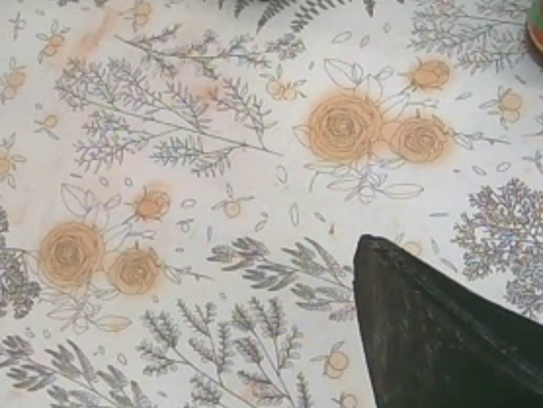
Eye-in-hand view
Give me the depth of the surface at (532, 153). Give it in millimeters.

Approx. 416 mm

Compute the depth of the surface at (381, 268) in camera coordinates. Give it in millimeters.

Approx. 134 mm

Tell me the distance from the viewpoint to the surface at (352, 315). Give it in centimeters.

Approx. 40.3 cm

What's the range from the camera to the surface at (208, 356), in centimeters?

Approx. 40.7 cm

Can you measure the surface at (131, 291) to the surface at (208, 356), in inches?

Approx. 2.2 in

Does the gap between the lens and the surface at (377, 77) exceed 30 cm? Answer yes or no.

Yes

